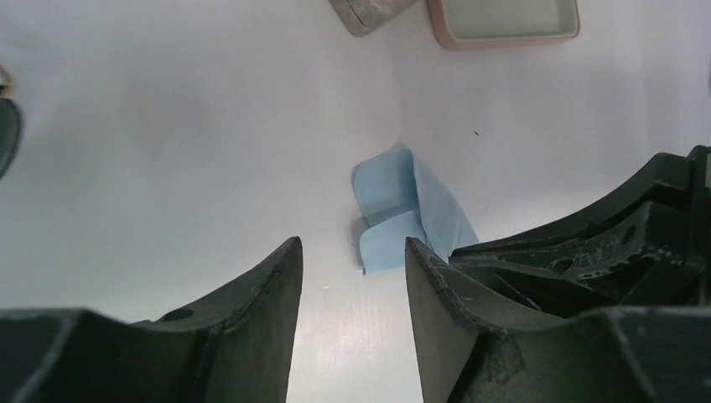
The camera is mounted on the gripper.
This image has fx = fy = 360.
How far off is the light blue cloth at pixel 411,207 from the hand's fingertips (centimetres)?
10.6cm
